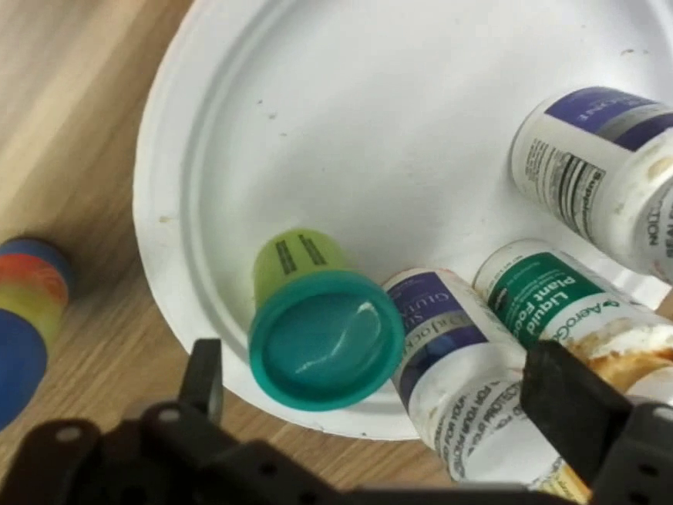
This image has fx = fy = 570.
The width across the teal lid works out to 5 centimeters.
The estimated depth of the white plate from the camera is 20 centimeters.
